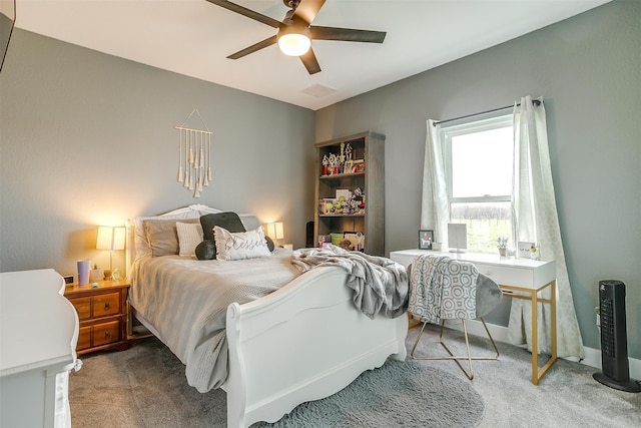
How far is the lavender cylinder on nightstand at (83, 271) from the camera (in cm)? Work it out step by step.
Edges: (83, 259), (84, 285)
True size ≈ 21.5 cm
Size in pixels = √((84 − 83)² + (285 − 259)²) = 26 px
Focal length ≈ 330 px
Distance from the camera = focal length × true size / size in pixels = 330 × 21.5 / 26 = 272.9 cm
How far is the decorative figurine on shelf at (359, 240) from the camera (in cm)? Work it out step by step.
Edges: (360, 232), (360, 251)
True size ≈ 23.1 cm
Size in pixels = 251 − 232 = 19 px
Distance from the camera = focal length × true size / size in pixels = 330 × 23.1 / 19 = 401.2 cm
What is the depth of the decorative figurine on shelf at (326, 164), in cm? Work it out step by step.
Edges: (325, 154), (325, 175)
True size ≈ 28.0 cm
Size in pixels = 175 − 154 = 21 px
Distance from the camera = focal length × true size / size in pixels = 330 × 28.0 / 21 = 440.0 cm
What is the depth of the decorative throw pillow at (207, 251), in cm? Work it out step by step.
Edges: (195, 249), (216, 249)
True size ≈ 17.9 cm
Size in pixels = 216 − 195 = 21 px
Distance from the camera = focal length × true size / size in pixels = 330 × 17.9 / 21 = 281.3 cm
